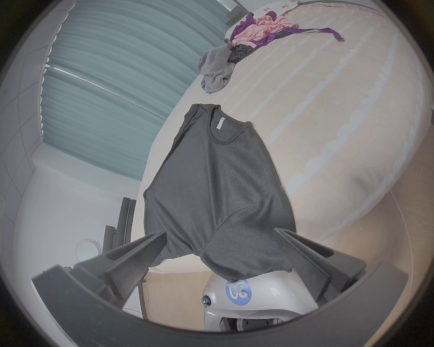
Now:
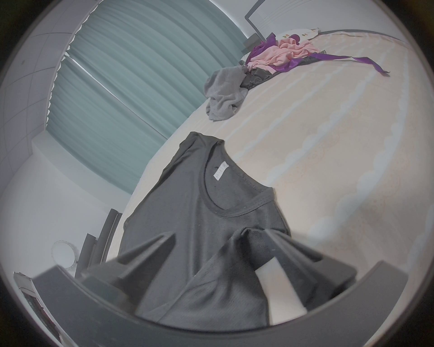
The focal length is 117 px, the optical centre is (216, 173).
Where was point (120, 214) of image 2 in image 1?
[133, 200]
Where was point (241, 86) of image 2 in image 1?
[229, 61]
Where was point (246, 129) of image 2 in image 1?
[235, 94]
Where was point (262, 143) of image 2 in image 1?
[245, 101]
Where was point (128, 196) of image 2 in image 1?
[138, 180]
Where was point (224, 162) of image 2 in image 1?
[222, 118]
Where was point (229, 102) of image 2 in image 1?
[220, 76]
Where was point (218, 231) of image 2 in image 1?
[223, 153]
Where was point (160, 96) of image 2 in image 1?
[152, 79]
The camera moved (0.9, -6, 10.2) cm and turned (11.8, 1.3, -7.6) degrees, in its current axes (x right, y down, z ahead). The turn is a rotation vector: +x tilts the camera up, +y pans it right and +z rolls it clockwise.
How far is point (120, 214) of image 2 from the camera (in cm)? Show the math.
Match in image 1: (133, 200)
Lens distortion: too large to triangulate
Estimated depth ~ 176.4 cm
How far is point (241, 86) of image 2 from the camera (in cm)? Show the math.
Match in image 1: (229, 61)
Lens distortion: too large to triangulate
Estimated depth ~ 35.7 cm
